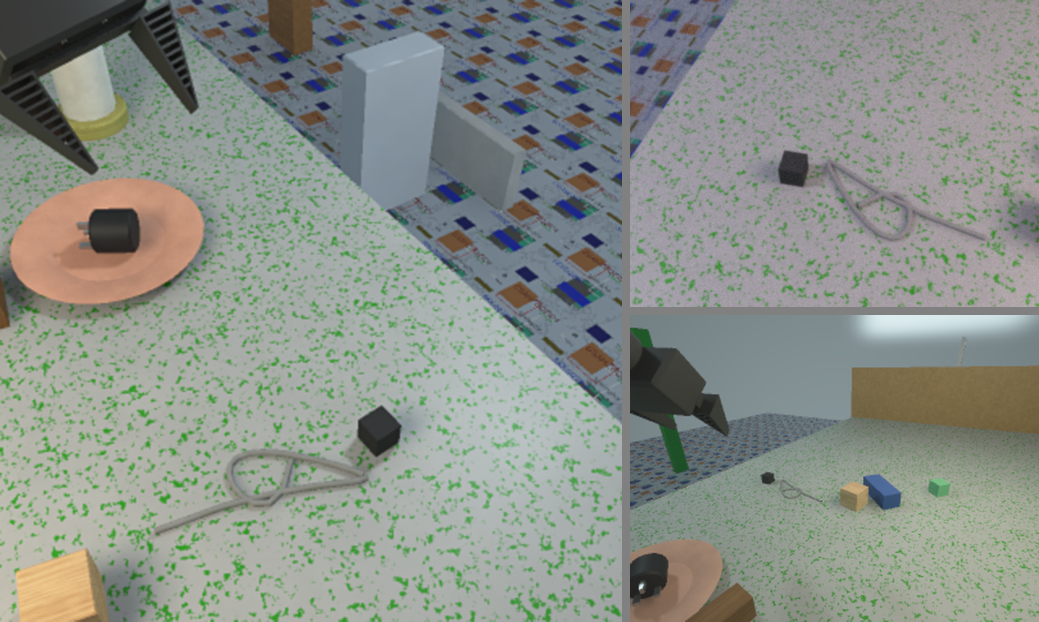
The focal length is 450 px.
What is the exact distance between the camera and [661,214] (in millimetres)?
429

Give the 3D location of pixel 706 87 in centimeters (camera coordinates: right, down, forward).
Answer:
(-15.6, -8.1, 54.0)

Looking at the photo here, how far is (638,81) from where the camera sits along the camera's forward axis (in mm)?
1755

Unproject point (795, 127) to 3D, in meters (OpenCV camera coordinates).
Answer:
(-0.044, -0.030, 0.501)

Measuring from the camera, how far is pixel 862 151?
480 millimetres

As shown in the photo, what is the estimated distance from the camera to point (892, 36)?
59.9 cm

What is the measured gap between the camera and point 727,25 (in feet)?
2.025

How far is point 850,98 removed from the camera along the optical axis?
0.528m

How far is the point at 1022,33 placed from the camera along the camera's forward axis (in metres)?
0.602

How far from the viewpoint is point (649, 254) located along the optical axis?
0.403m

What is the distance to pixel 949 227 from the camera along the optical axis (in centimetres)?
42.3

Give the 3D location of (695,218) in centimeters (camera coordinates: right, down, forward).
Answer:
(-13.4, 6.3, 42.8)
